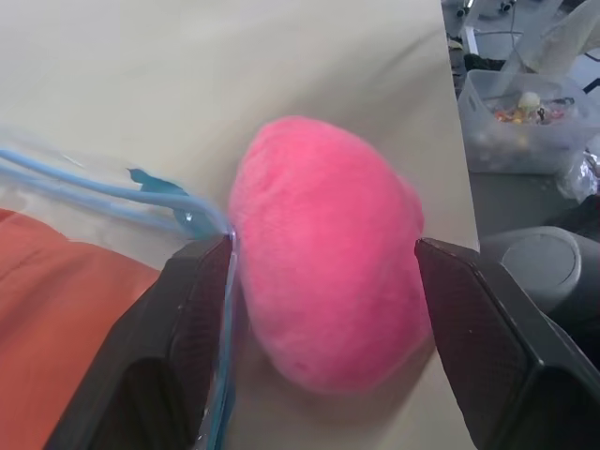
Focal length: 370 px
the spot at x=339, y=197 camera distance: 10.8 cm
the spot at x=304, y=179 camera distance: 11.0 cm
the spot at x=182, y=291 camera distance: 6.8 cm
the spot at x=324, y=202 camera distance: 10.7 cm
the spot at x=303, y=322 camera distance: 9.7 cm
